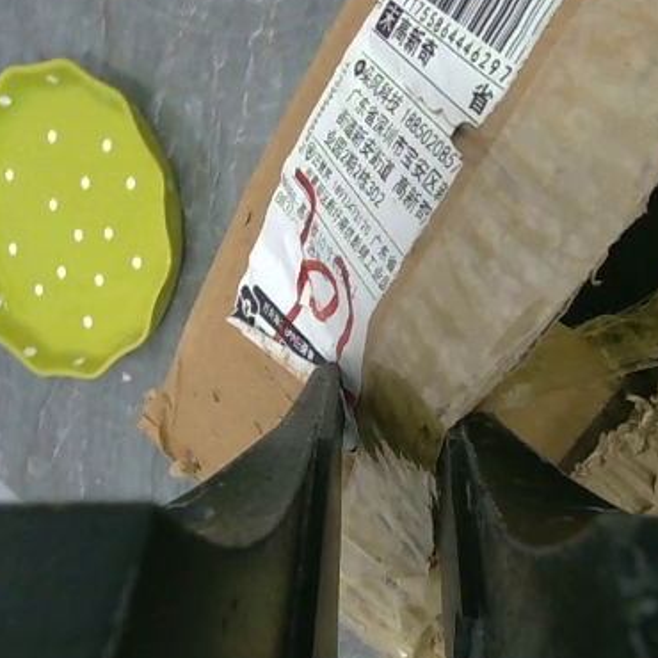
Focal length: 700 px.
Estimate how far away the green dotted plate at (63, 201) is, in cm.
42.8
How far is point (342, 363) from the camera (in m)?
0.14
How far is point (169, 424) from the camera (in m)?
0.19
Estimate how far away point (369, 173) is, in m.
0.13
